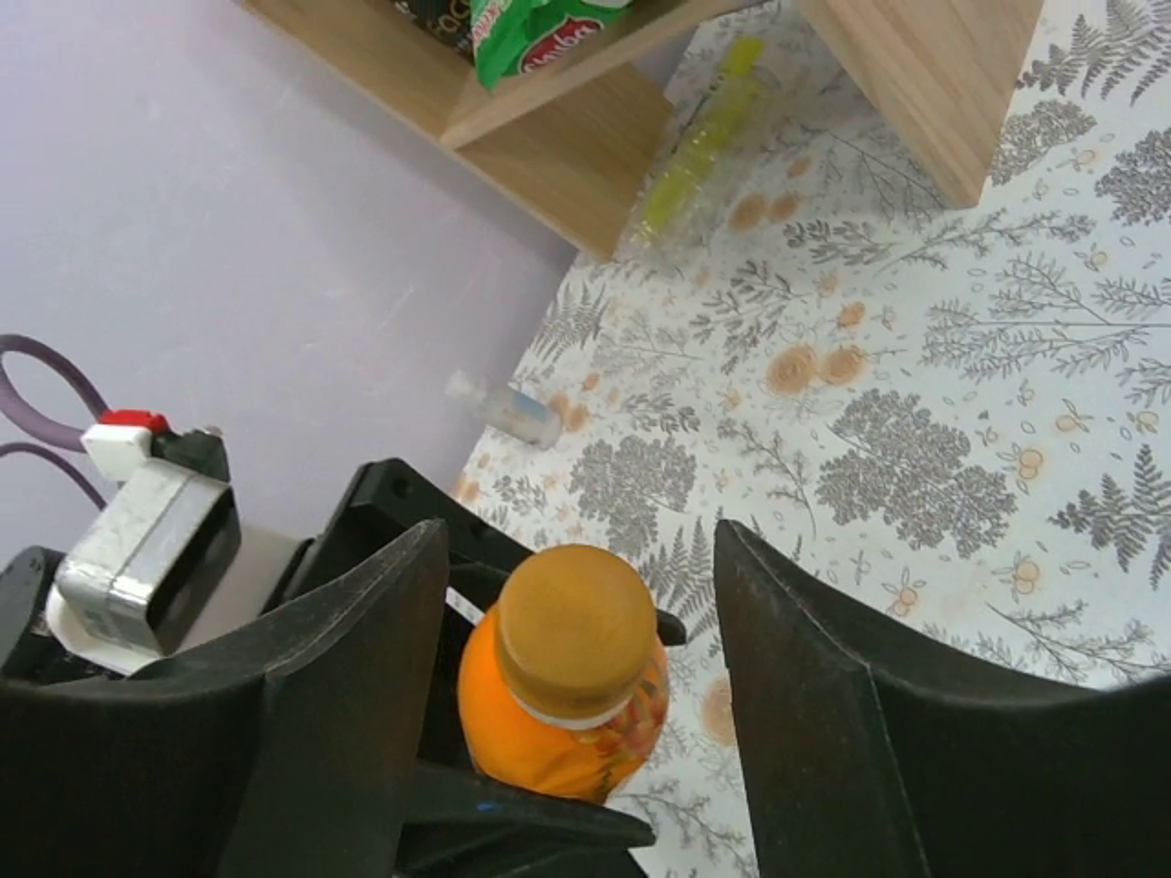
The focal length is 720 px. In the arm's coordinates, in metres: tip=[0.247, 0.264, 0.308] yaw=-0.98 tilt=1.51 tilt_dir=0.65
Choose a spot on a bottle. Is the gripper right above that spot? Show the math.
Bottle: at (562, 666)
Going straight down, the gripper lands at: (1071, 755)
Gap right in the picture ≈ -0.027 m
Gap up in the picture ≈ -0.015 m (as if seen from straight overhead; perspective puts the point's pixel above the landing spot)
Picture right, in the arm's axes = (cos(yaw), sin(yaw)) = (cos(-0.98), sin(-0.98)) = (0.557, -0.830)
Picture up, in the arm's axes = (-sin(yaw), cos(yaw)) = (0.830, 0.557)
Move = gap right * picture right + gap up * picture up = -0.027 * (0.557, -0.830) + (-0.015) * (0.830, 0.557) = (-0.027, 0.014) m
Goal = tip + move = (0.247, 0.264) + (-0.027, 0.014) = (0.220, 0.278) m
Distance to move = sqrt((-0.027)^2 + 0.014^2) = 0.030 m
Lined up (within 0.02 m)? 0.030 >= 0.02, so no
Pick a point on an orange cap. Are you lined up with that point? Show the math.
Orange cap: at (575, 611)
Going straight down, the gripper lands at: (1071, 755)
Gap right in the picture ≈ -0.023 m
Gap up in the picture ≈ -0.002 m
Picture right, in the arm's axes = (cos(yaw), sin(yaw)) = (cos(-0.98), sin(-0.98)) = (0.557, -0.830)
Picture up, in the arm's axes = (-sin(yaw), cos(yaw)) = (0.830, 0.557)
Move = gap right * picture right + gap up * picture up = -0.023 * (0.557, -0.830) + (-0.002) * (0.830, 0.557) = (-0.014, 0.018) m
Goal = tip + move = (0.247, 0.264) + (-0.014, 0.018) = (0.233, 0.282) m
Distance to move = sqrt((-0.014)^2 + 0.018^2) = 0.023 m
Lined up (within 0.02 m)? 0.023 >= 0.02, so no
